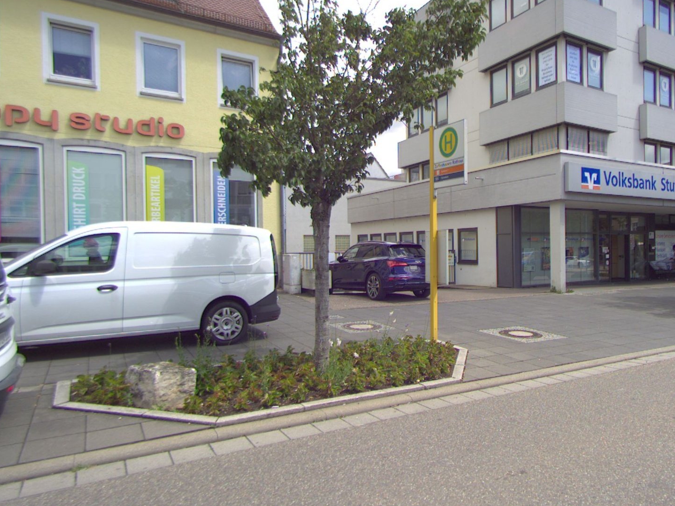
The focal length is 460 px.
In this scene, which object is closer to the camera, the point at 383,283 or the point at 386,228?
the point at 383,283

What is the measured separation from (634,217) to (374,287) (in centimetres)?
1618

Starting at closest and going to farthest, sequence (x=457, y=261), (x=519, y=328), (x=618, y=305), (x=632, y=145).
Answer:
1. (x=519, y=328)
2. (x=618, y=305)
3. (x=457, y=261)
4. (x=632, y=145)

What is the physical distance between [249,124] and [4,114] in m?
9.44

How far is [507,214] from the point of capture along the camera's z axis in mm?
16426

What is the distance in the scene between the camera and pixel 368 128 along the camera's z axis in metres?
5.60

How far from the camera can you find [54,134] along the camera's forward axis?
12.4m

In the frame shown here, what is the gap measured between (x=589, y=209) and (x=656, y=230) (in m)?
5.99

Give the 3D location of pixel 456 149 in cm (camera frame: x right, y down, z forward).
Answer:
(176, -147, 664)

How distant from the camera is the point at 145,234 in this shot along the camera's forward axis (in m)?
6.83

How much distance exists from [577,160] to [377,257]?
7567mm

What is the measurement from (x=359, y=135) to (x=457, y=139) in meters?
1.82

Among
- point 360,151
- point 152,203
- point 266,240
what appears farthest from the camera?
point 152,203

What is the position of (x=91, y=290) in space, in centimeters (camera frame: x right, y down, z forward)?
(-318, 48, 643)

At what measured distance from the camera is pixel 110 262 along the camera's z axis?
7996 mm

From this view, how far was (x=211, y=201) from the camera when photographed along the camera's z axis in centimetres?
1415

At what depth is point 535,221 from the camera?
17.0m

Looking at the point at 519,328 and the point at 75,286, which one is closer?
the point at 75,286

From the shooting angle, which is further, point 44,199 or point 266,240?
point 44,199

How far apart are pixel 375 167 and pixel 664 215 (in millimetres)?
50721

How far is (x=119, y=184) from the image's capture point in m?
13.0

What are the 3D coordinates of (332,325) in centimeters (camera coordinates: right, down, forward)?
(-7, 128, 849)

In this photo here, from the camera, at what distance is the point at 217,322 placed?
7.16 metres
